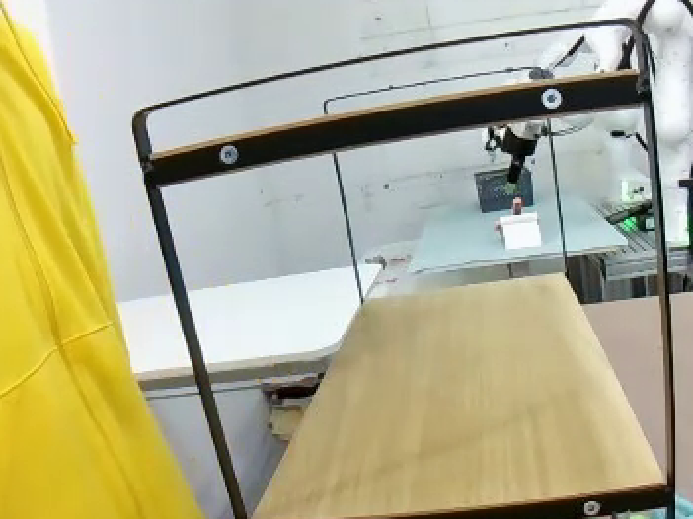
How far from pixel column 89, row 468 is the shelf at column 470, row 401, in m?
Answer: 0.32 meters
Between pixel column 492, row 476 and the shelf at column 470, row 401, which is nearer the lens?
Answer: pixel column 492, row 476
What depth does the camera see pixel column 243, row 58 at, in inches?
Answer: 135 inches
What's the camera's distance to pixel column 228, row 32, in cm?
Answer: 331 centimeters
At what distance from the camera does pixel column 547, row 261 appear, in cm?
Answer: 188 centimeters
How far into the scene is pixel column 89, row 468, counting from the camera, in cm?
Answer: 54 centimeters
